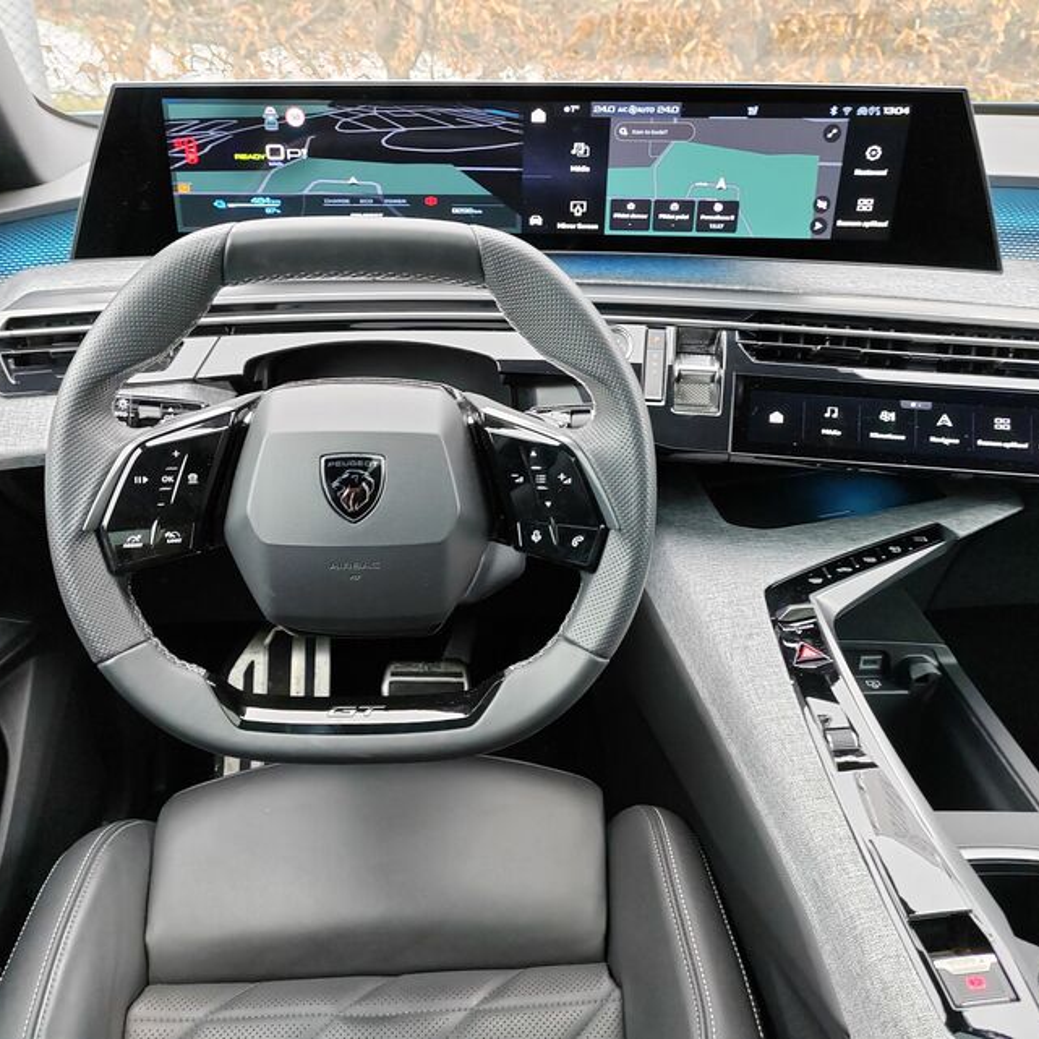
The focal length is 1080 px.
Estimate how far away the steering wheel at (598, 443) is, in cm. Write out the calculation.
Endpoints: (42, 493), (657, 493)
Actual span ≈ 36.4 cm
Apparent span = 657 − 42 = 615 px
Depth = focal length × actual span / apparent span = 1080 × 36.4 / 615 = 63.9 cm
